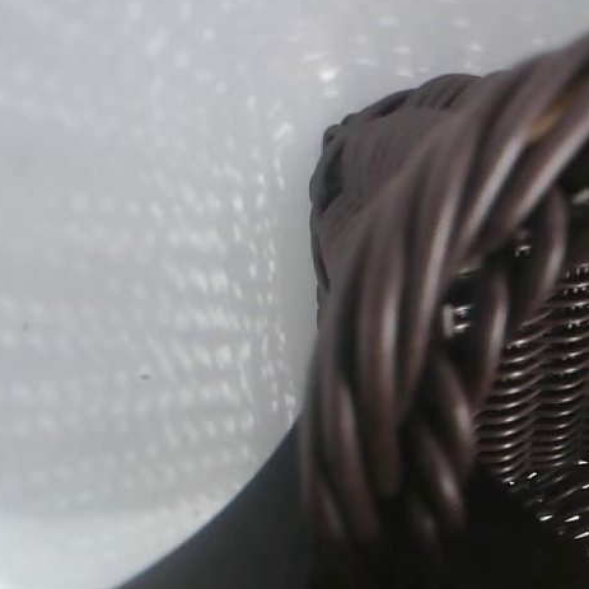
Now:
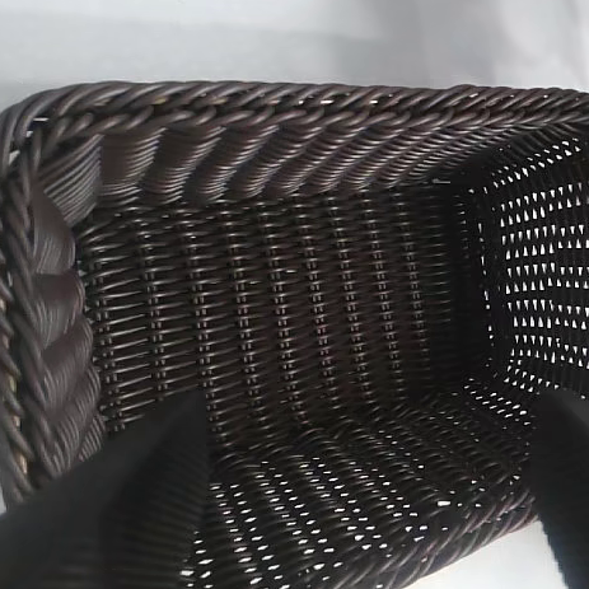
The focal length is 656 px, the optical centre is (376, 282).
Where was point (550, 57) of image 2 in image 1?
out of view
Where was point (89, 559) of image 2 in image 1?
on the gripper
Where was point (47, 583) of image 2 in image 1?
on the gripper
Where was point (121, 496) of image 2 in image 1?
on the gripper
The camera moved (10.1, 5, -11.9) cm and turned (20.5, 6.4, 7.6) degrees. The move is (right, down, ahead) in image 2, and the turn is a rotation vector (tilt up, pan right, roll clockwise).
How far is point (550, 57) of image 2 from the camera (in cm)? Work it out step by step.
In image 1: out of view, so can't triangulate
Depth by eye: about 44.0 cm
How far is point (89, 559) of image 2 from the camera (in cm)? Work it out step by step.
In image 1: it moves with the camera, so can't triangulate
Depth by eye: about 6.8 cm
